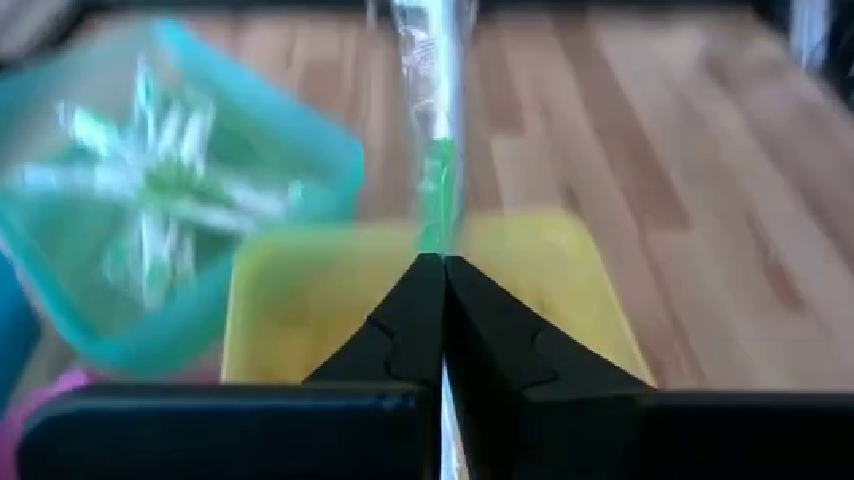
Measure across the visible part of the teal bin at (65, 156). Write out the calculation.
Actual size ~ 18.4 cm
Edge pixels: (18, 261), (272, 86)
Apparent size = sqrt((272 - 18)**2 + (261 - 86)**2) = 308 px
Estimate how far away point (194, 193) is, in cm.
34.1
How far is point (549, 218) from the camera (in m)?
0.280
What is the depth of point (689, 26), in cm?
53.5
